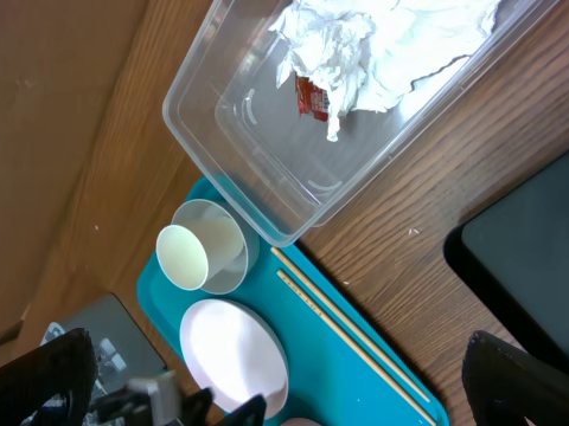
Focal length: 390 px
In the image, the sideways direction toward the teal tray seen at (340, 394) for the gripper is right.
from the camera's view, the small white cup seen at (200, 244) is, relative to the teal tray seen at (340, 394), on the left.
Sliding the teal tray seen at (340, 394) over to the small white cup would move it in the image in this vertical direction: up.
